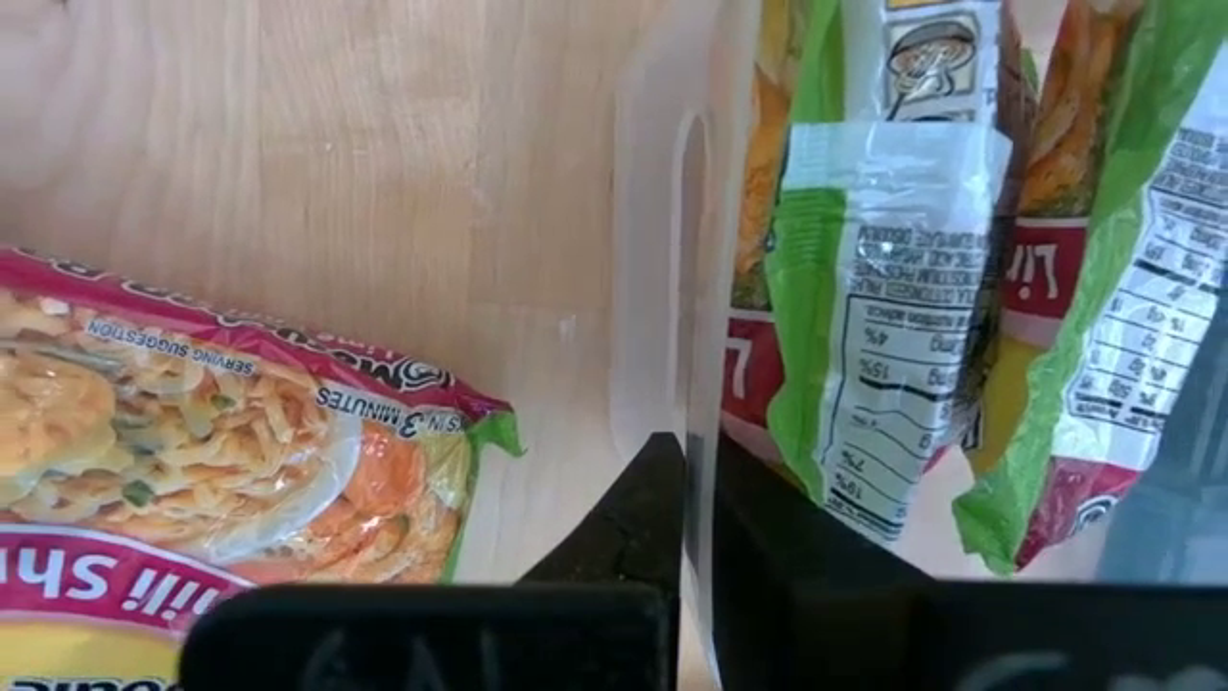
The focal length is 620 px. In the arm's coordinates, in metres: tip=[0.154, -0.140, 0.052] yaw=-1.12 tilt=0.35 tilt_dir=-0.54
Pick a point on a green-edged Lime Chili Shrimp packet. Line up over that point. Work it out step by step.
Green-edged Lime Chili Shrimp packet: pixel (885, 238)
Spot straight below the gripper: (585, 380)
Error right in the picture ~ 0.024 m
Error up in the picture ~ 0.038 m
Picture right, in the arm's axes = (cos(yaw), sin(yaw)) = (cos(-1.12), sin(-1.12)) = (0.436, -0.900)
Picture up, in the arm's axes = (-sin(yaw), cos(yaw)) = (0.900, 0.436)
Move = error right * picture right + error up * picture up = 0.024 * (0.436, -0.900) + 0.038 * (0.900, 0.436) = (0.045, -0.005) m
Goal = tip + move = (0.154, -0.140) + (0.045, -0.005) = (0.199, -0.145) m
Distance to move = sqrt(0.045**2 + (-0.005)**2) = 0.045 m
Already lined up (within 0.02 m)? 0.045 >= 0.02, so no
